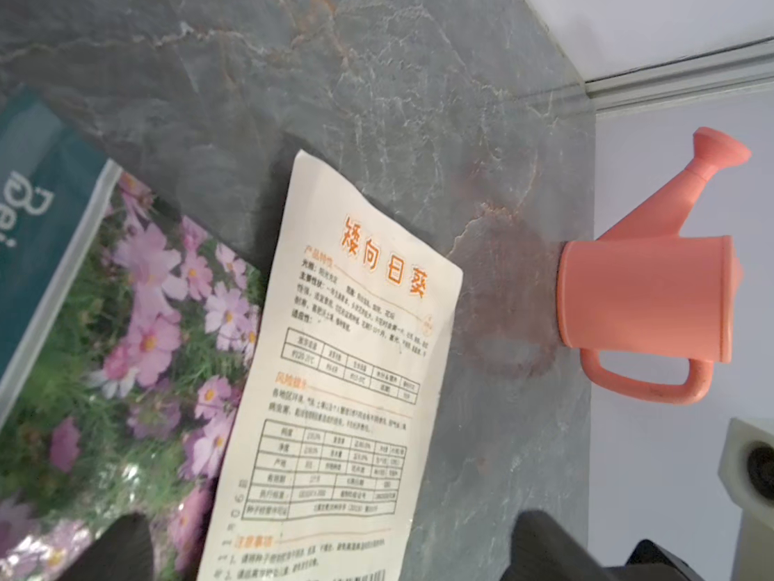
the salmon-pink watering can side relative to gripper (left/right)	right
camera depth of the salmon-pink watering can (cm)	37.6
